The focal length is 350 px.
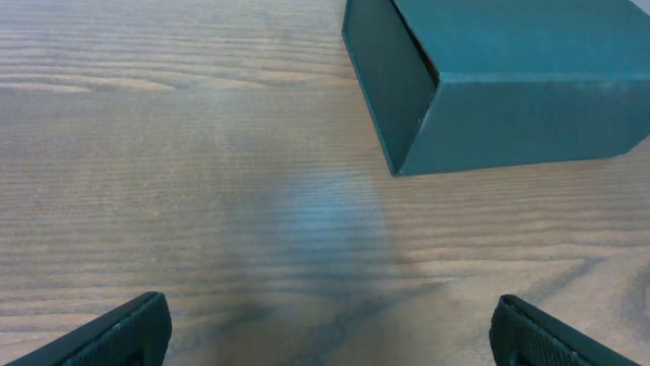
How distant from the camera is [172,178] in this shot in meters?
0.234

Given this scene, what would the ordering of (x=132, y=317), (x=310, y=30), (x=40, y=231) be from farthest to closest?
(x=310, y=30) → (x=40, y=231) → (x=132, y=317)

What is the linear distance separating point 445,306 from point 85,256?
20.9 cm

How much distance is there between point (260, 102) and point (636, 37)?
0.269m

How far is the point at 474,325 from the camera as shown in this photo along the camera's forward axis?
200 mm

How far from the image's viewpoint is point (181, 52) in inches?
12.11

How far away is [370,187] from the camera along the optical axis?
0.814 ft

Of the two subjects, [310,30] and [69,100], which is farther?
[310,30]

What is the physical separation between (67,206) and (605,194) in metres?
0.380

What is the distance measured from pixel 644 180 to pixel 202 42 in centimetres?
39.4

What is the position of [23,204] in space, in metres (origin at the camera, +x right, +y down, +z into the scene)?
(-0.183, 0.013, 0.212)

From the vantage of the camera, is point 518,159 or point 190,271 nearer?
point 190,271

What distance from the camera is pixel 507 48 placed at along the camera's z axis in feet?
0.674

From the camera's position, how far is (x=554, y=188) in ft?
0.876

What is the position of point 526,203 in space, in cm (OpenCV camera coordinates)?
(14.8, 1.5, 25.6)

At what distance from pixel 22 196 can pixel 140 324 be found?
0.197 metres

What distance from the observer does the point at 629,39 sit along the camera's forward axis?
0.231 metres

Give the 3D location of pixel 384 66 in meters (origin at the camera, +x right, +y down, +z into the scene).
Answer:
(0.042, -0.082, 0.249)

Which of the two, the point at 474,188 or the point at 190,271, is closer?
the point at 190,271

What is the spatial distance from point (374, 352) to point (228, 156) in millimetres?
158

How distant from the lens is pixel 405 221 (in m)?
0.235

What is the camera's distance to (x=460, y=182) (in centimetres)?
26.0

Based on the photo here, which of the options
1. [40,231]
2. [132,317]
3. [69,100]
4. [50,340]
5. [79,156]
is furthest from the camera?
[69,100]
